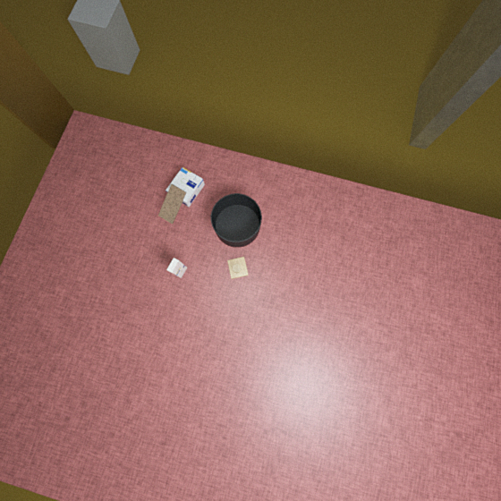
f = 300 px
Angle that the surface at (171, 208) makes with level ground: 29°
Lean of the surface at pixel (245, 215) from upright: 90°
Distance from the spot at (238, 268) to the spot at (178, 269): 7.5 inches
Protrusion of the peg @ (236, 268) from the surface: 0.5 inches
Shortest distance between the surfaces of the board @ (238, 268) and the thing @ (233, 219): 1.4 inches
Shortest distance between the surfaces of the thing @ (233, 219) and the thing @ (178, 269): 5.5 inches
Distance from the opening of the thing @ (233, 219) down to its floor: 3.3 inches
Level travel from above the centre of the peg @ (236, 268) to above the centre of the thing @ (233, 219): 6.0 inches
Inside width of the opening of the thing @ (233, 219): 6.1 inches
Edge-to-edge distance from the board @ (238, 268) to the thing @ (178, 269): 5.3 inches
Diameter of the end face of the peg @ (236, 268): 1.1 inches
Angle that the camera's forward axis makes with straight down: 13°
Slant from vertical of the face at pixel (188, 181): 90°
